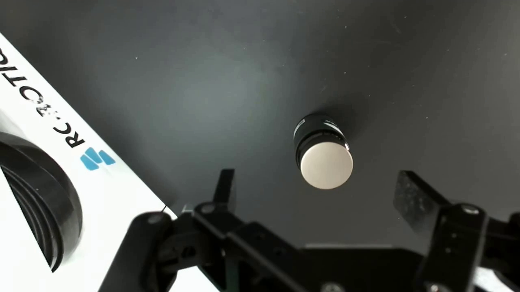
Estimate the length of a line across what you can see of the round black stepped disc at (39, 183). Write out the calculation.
Physical size ~ 15.4 cm
Endpoints: (16, 136), (73, 251)
Size in the image = sqrt((73 - 16)**2 + (251 - 136)**2) = 128 px
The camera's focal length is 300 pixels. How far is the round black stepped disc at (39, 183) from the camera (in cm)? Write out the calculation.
Depth = focal length * physical size / size in the image = 300 * 15.4 / 128 = 36.1 cm
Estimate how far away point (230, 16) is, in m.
0.383
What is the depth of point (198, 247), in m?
0.114
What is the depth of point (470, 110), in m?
0.397
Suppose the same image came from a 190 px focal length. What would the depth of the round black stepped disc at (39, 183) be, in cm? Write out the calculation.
Depth = focal length * physical size / size in the image = 190 * 15.4 / 128 = 22.9 cm
